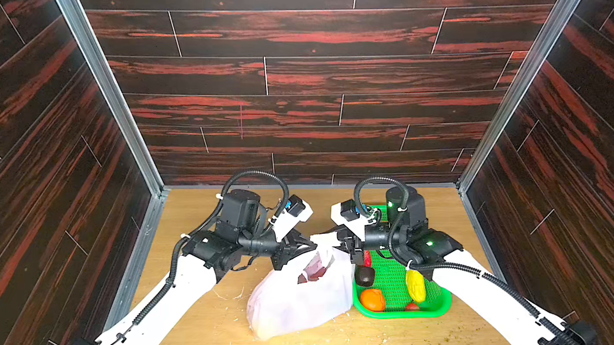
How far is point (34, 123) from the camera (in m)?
0.681
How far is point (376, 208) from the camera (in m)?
0.604
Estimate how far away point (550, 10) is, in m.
0.790
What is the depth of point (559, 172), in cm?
79.7
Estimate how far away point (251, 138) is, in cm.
106.8
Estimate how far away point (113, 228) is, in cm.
98.1
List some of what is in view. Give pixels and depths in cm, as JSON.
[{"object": "dark purple fruit", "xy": [364, 276], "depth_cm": 92.6}, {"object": "orange fake fruit", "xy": [373, 299], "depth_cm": 86.7}]
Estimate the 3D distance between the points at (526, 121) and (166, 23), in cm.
101.7
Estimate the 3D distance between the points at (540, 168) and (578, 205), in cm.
15.6
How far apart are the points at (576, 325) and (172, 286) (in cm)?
56.5
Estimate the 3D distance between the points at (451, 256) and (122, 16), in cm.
93.2
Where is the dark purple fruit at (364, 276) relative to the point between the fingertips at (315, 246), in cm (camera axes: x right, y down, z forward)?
15.7, 11.0, 22.4
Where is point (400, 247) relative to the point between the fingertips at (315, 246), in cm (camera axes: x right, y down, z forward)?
15.2, -0.7, -10.7
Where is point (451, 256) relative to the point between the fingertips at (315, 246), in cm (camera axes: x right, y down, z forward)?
22.2, 0.3, -15.8
